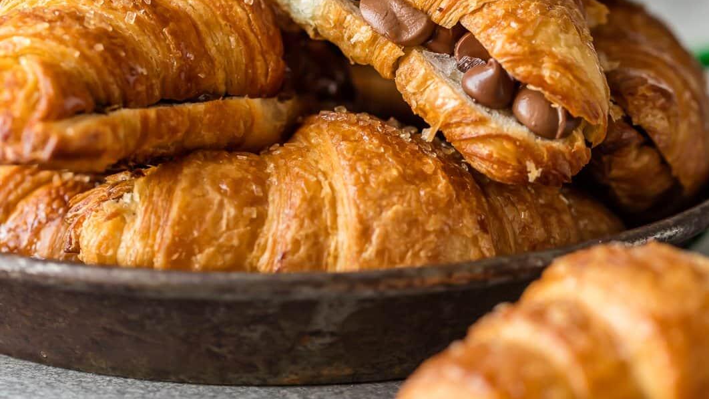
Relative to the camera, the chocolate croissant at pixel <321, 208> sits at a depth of 36 centimeters.
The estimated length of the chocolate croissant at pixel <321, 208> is 11 centimeters.
